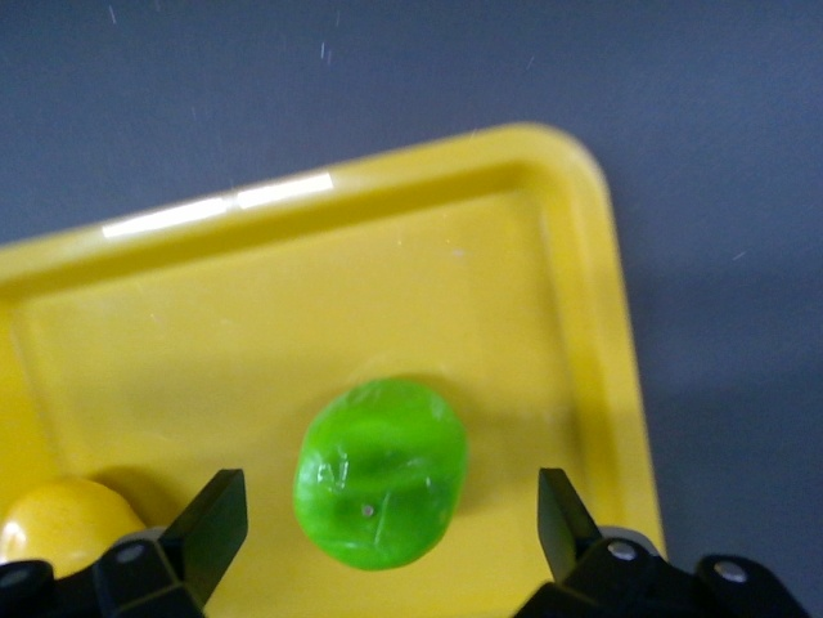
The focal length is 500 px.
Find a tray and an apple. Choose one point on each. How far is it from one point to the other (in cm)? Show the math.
Tray: pixel (386, 296), depth ≈ 24.1 cm
Apple: pixel (379, 473), depth ≈ 18.6 cm
Offset across the image ≈ 6.7 cm
Depth offset = 24.1 - 18.6 = 5.5 cm
Straight-line distance = √(offset across the image² + depth offset²) = √(6.7² + 5.5²) = 8.7 cm
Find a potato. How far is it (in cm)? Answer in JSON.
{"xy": [63, 522], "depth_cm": 21.6}
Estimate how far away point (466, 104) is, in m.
0.226
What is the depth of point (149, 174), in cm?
24.3
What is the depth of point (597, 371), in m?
0.217
